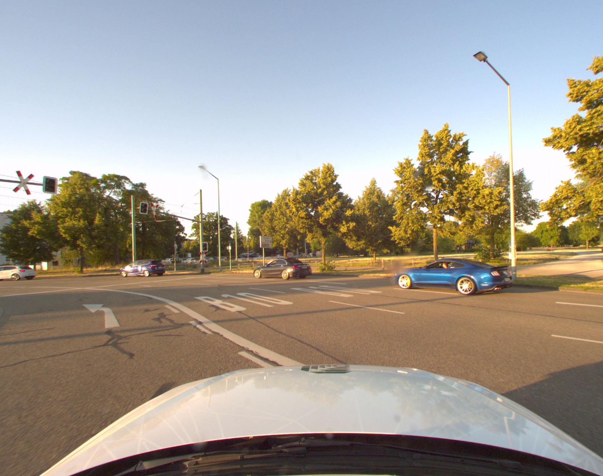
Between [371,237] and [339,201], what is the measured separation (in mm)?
7574

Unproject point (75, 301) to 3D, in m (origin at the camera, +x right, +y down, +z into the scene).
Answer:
(-7.92, 2.25, 11.05)

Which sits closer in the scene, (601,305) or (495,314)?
(495,314)

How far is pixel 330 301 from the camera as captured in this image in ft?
31.1

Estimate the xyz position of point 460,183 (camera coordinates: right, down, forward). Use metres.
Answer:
(9.33, -3.11, 16.86)

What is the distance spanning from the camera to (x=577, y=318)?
6.23 m

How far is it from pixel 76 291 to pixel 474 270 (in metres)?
17.6

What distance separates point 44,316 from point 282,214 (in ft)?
106

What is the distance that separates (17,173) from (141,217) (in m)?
35.8

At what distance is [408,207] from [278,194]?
2060 cm

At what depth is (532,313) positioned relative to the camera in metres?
6.85

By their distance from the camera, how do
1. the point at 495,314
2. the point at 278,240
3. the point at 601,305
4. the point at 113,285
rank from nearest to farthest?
the point at 495,314 < the point at 601,305 < the point at 113,285 < the point at 278,240

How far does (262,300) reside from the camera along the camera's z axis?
10.0 m

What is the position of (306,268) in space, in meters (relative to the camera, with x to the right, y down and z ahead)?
(0.38, 2.00, 19.23)

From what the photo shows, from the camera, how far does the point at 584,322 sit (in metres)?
5.85

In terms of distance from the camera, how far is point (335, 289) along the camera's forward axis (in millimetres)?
12903

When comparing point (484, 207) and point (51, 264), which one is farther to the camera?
point (51, 264)

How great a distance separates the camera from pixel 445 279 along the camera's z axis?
11148 millimetres

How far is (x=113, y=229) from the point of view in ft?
132

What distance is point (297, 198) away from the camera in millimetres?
24400

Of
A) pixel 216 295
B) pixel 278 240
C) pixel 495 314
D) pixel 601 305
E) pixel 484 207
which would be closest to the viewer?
pixel 495 314

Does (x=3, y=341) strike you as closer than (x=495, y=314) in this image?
Yes

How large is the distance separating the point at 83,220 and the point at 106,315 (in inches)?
1314
